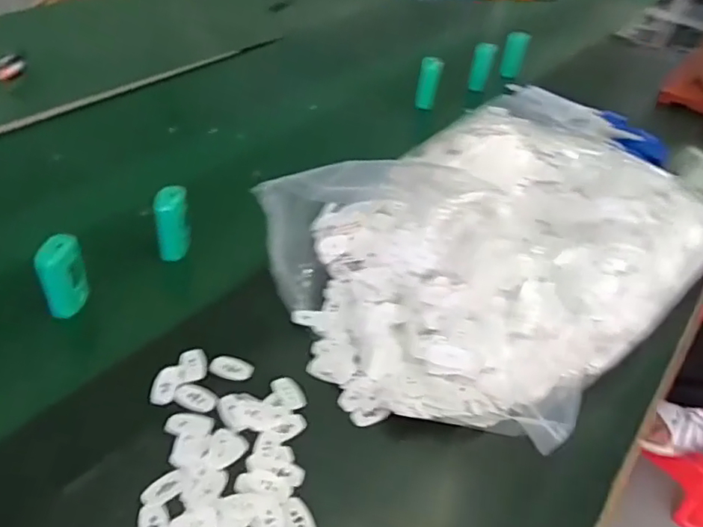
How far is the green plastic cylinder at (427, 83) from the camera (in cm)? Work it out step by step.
Edge pixels: (434, 56), (420, 110)
Physical size: about 8.0 cm
Size in the image = sqrt((434 - 420)^2 + (110 - 56)^2) = 56 px
Focal length: about 590 px
Distance = focal length * physical size / size in the image = 590 * 8.0 / 56 = 84.3 cm
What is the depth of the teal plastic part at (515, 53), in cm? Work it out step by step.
Edge pixels: (520, 31), (506, 80)
Physical size: about 8.7 cm
Size in the image = sqrt((520 - 506)^2 + (80 - 31)^2) = 51 px
Distance = focal length * physical size / size in the image = 590 * 8.7 / 51 = 100.6 cm
